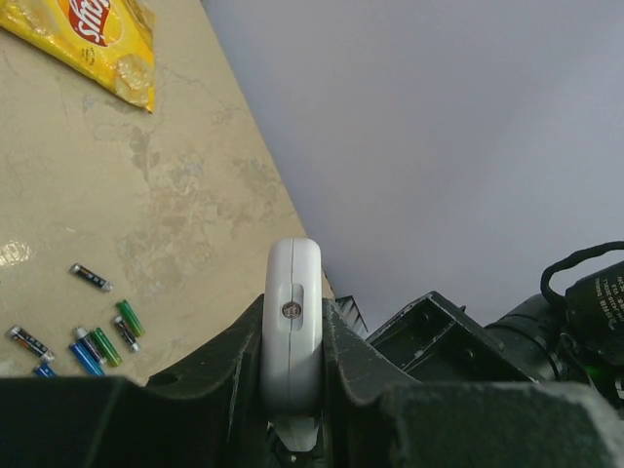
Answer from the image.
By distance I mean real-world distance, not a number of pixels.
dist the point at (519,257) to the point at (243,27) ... 0.663 meters
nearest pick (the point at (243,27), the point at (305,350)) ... The point at (305,350)
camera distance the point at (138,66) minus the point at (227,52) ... -0.259 meters
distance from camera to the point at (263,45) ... 0.712 meters
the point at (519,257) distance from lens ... 0.670 meters
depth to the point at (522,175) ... 0.623 meters
